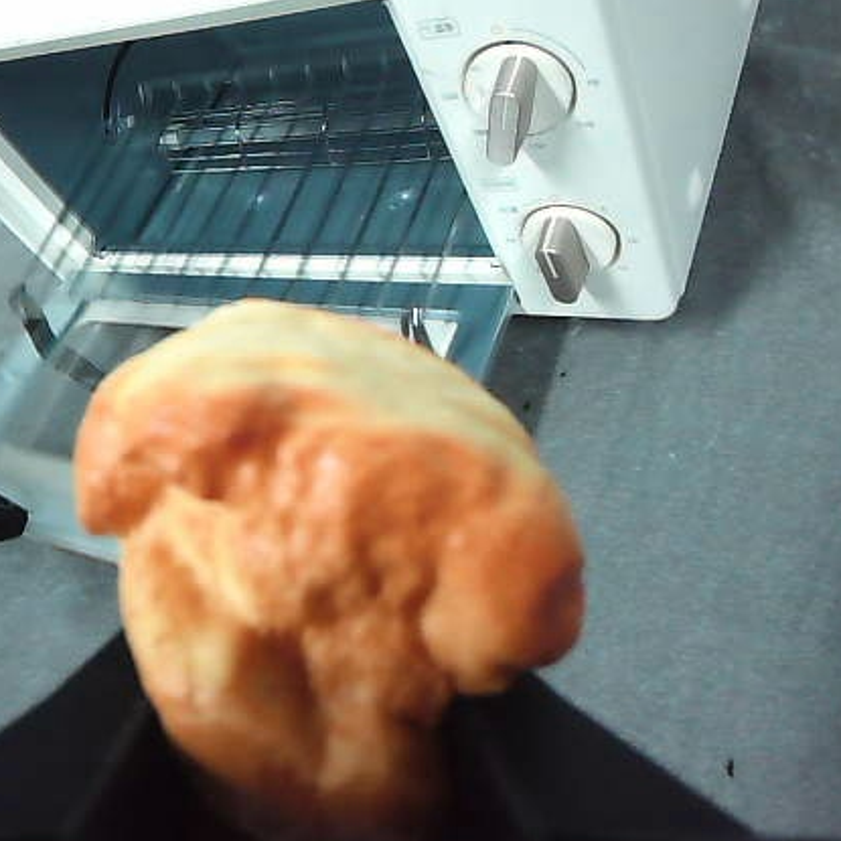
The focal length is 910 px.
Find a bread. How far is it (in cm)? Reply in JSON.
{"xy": [333, 556], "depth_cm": 7.6}
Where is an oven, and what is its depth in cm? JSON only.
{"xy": [604, 9], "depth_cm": 26.2}
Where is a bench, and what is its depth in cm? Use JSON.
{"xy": [765, 556], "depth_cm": 32.9}
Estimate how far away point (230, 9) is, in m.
0.314
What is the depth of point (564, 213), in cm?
33.4
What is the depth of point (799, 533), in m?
0.328
